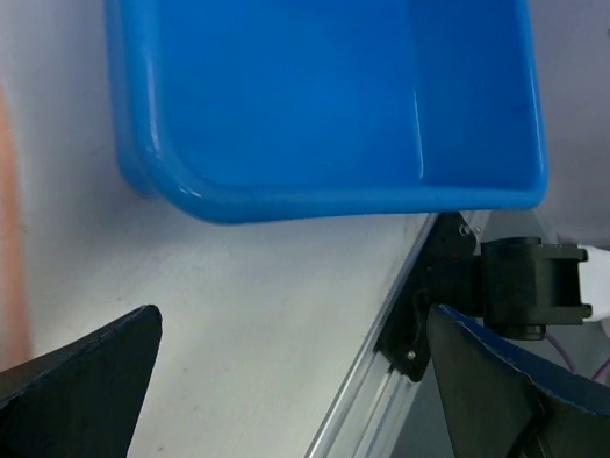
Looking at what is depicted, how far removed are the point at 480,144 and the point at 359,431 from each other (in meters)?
0.29

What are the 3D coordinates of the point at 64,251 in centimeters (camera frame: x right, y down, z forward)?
(-14.1, 1.3, 27.0)

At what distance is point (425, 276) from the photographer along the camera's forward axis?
17.56 inches

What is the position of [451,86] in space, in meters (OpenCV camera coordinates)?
(0.155, -0.150, 0.471)

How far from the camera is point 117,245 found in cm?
29.0

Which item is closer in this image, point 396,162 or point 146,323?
point 146,323

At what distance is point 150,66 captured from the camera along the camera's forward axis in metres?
0.18

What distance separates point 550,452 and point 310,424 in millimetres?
326

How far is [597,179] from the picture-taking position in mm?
622

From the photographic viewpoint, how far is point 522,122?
40.8cm

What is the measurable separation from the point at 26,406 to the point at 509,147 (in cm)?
42.8

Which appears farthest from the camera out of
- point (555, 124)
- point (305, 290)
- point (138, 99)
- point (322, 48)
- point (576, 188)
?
point (576, 188)

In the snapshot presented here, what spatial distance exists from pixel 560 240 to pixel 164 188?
0.74 metres

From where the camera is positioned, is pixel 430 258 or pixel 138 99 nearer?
pixel 138 99

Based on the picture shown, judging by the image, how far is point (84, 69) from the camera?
287 millimetres

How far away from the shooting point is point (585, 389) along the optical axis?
76 mm

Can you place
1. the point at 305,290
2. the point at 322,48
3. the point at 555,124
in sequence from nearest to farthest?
the point at 305,290 → the point at 322,48 → the point at 555,124

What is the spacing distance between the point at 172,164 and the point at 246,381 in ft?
0.68

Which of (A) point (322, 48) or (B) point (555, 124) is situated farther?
(B) point (555, 124)

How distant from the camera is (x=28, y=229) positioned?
0.26 meters

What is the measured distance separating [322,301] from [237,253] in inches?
3.64

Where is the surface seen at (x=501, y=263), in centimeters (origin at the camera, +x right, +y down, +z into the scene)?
(16.6, 2.9, 37.4)

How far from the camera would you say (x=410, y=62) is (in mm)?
500
